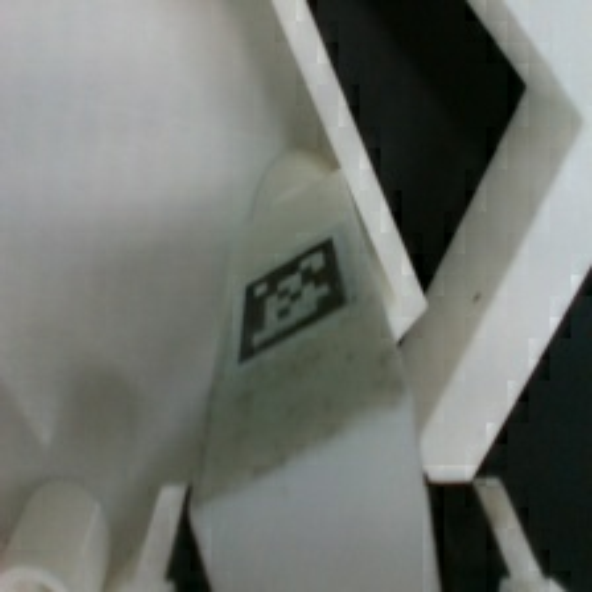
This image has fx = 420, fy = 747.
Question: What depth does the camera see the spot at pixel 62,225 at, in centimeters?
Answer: 13.9

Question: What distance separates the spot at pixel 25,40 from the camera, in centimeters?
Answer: 12.6

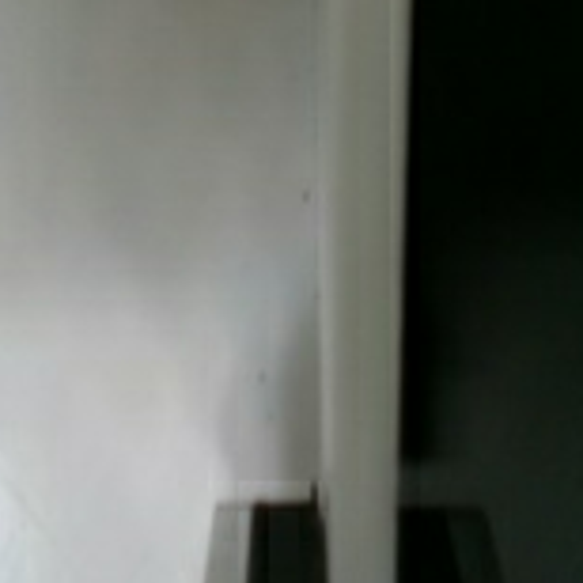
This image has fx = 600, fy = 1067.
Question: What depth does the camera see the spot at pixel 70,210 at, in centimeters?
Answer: 10.1

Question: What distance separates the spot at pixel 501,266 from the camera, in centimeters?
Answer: 8.7

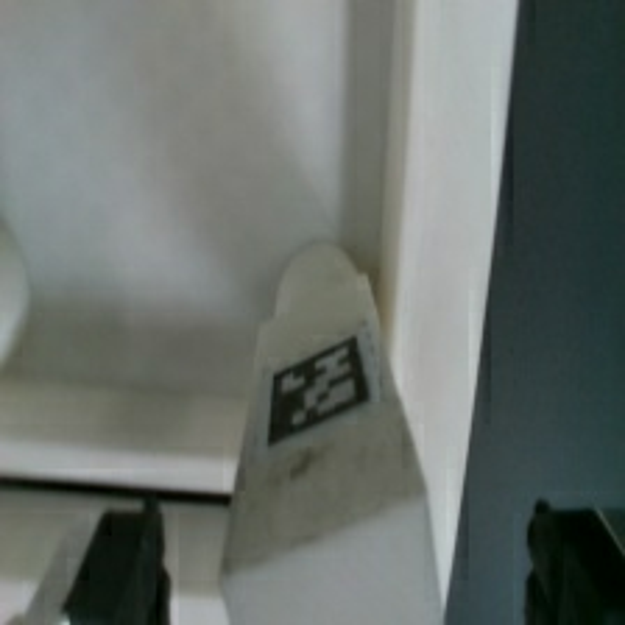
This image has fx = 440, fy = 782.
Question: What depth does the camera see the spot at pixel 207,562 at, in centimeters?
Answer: 15.0

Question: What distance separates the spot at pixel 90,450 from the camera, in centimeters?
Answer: 13.7

